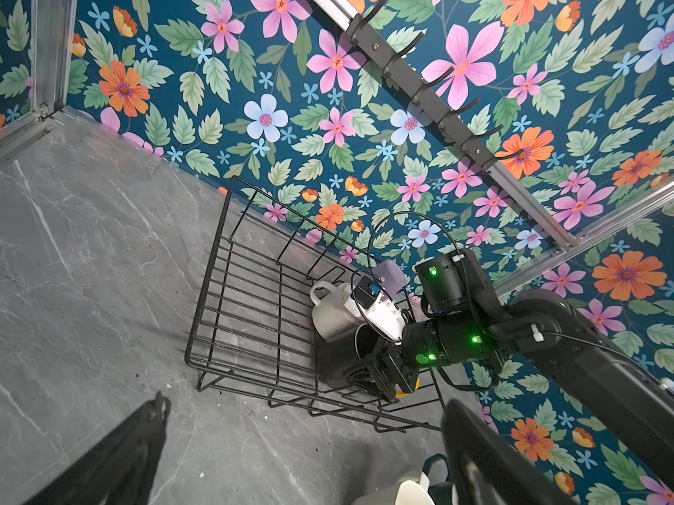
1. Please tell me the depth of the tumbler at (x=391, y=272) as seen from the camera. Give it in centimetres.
I'd say 58.1 cm.
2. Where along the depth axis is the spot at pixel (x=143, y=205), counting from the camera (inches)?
The spot at pixel (x=143, y=205) sits about 18.1 in away.
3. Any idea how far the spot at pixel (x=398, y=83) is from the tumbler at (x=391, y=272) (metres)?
Somewhere around 0.324 m.
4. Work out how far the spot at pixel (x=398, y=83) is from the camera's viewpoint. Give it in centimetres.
51.6 cm, roughly.
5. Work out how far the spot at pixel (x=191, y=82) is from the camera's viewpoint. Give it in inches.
The spot at pixel (x=191, y=82) sits about 19.8 in away.
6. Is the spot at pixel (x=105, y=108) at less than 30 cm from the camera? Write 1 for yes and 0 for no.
0
